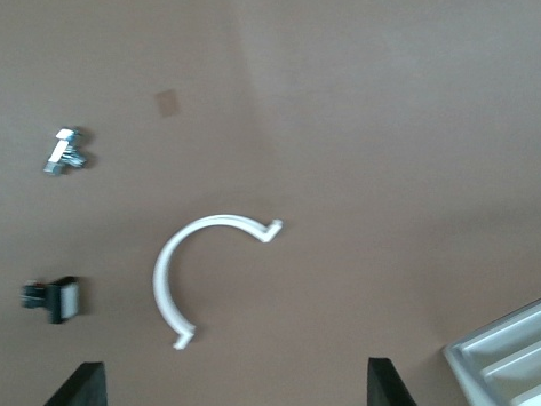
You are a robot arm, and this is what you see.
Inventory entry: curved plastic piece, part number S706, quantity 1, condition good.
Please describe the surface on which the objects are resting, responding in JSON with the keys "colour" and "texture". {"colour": "brownish beige", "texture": "mostly smooth and plain"}
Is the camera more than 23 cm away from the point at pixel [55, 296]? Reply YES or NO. YES
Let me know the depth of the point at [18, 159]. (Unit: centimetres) 52.3
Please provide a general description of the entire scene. A curved white piece lies near the centre of a plain brownish-beige surface, with a small shiny metallic part and a small black item with a pale face to its left. Part of a pale, compartmented tray is visible at the lower right. Two dark gripper fingertips extend into view from the bottom edge.
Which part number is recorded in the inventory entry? S706
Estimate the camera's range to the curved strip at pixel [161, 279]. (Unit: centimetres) 53.6
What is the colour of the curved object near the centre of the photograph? White
